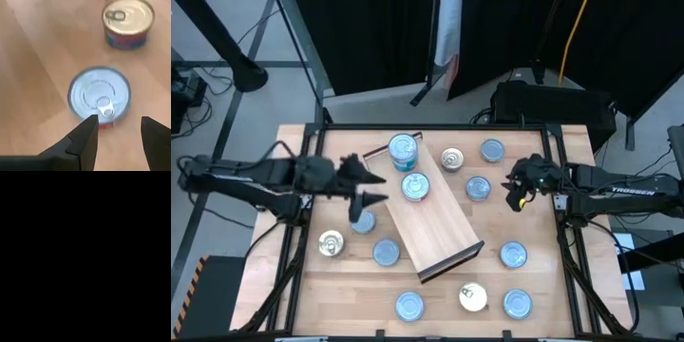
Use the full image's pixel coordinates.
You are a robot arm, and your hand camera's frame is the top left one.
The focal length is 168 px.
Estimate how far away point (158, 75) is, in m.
0.26
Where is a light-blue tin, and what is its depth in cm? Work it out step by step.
Position in the image: (100, 94)
Endpoints: (67, 95), (129, 95)
Apparent span = 129 - 67 = 62 px
Actual span ≈ 8.2 cm
Depth = focal length · actual span / apparent span = 168 · 8.2 / 62 = 22.2 cm
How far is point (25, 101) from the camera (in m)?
0.26
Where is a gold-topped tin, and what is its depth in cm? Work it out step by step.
Position in the image: (128, 20)
Endpoints: (103, 24), (152, 24)
Apparent span = 152 - 103 = 49 px
Actual span ≈ 7.5 cm
Depth = focal length · actual span / apparent span = 168 · 7.5 / 49 = 25.7 cm
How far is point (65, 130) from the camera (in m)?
0.23
